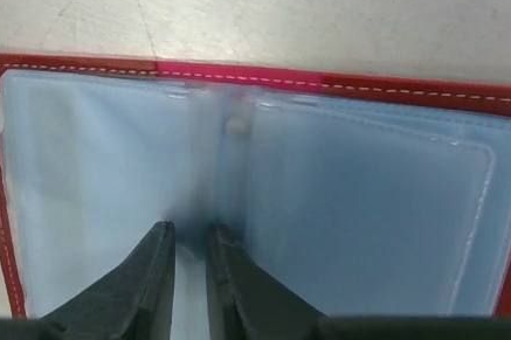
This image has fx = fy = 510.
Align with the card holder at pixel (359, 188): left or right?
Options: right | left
right
